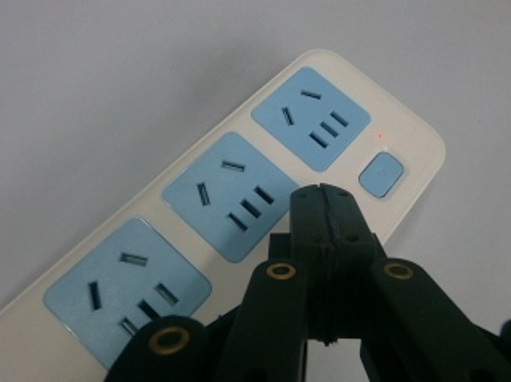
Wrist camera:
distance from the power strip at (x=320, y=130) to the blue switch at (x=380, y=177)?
~2.7 centimeters
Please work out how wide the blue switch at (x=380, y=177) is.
~1.1 centimeters
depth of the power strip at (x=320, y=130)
~12.7 centimeters
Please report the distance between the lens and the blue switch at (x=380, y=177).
~12.4 centimeters
